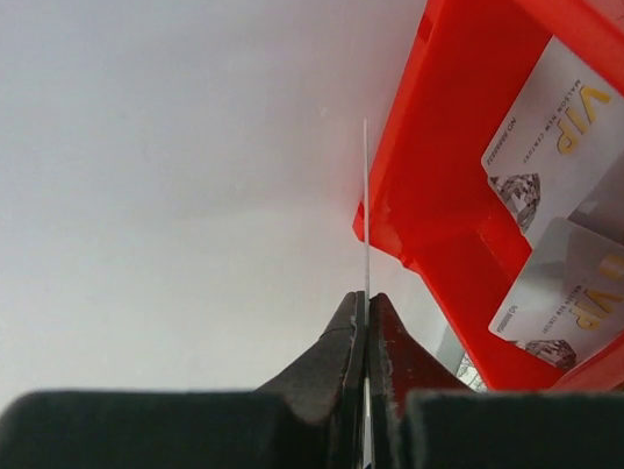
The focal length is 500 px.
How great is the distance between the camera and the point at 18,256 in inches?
7.22

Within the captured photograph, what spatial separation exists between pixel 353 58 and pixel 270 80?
0.034 metres

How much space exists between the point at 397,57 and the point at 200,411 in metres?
0.190

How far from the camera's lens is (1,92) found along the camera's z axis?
5.94 inches

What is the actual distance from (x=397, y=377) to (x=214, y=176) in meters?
0.134

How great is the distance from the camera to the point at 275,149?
0.202 meters

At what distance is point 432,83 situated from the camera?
0.560 ft

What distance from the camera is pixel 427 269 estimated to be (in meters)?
0.250

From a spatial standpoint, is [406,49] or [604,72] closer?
[604,72]

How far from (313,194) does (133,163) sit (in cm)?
7.7

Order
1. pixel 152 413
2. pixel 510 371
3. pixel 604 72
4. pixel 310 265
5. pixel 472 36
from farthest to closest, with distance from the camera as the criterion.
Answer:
pixel 310 265
pixel 510 371
pixel 472 36
pixel 604 72
pixel 152 413

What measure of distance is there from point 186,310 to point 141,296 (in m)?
0.024

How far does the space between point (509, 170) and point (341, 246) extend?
0.094m

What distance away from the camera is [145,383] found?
25.4 cm

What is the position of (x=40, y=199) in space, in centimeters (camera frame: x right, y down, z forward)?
(-8.8, -1.1, 17.4)

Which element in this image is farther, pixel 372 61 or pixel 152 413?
pixel 372 61

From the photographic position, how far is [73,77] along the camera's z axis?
15.6cm

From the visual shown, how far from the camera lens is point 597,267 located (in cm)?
16.7

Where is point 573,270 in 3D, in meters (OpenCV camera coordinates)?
(0.096, 0.013, 0.174)

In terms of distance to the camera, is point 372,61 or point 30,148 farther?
point 372,61

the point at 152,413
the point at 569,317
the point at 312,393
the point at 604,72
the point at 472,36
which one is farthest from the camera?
the point at 569,317

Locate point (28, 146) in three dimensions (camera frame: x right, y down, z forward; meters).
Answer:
(-0.085, -0.027, 0.163)

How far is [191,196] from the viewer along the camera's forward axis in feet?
0.652
